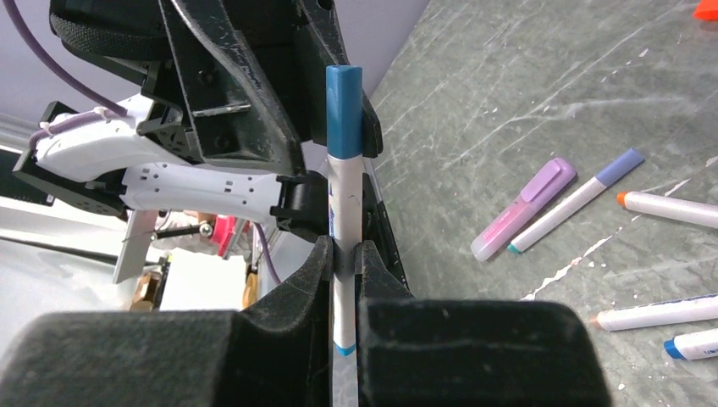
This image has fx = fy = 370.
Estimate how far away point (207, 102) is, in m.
0.17
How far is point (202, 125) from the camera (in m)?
0.17
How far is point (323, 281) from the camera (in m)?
0.10
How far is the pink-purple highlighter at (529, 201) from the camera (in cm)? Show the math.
Physical size ≈ 11.7 cm
Endpoints: (475, 256), (568, 163)
Apparent size = √((568 - 475)² + (256 - 163)²) = 132 px
Distance from the camera = focal length × physical size / apparent size = 370 × 11.7 / 132 = 32.8 cm
